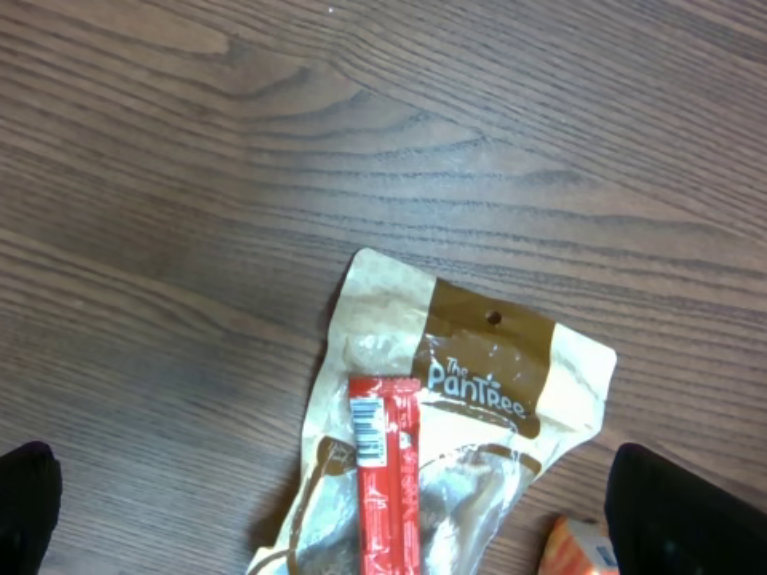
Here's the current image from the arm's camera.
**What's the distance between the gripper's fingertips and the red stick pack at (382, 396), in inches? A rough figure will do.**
Distance is 6in.

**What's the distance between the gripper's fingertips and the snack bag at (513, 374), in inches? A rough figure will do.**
Distance is 7in.

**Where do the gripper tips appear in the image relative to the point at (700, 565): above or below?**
In the image, the gripper tips are above the point at (700, 565).

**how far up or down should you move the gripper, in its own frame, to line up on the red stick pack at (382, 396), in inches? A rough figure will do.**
The gripper should go 3in down.

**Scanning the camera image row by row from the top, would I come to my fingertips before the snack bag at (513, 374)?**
No.

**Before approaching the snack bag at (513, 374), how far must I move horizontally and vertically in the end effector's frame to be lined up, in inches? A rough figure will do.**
It's 4in right and 3in down.

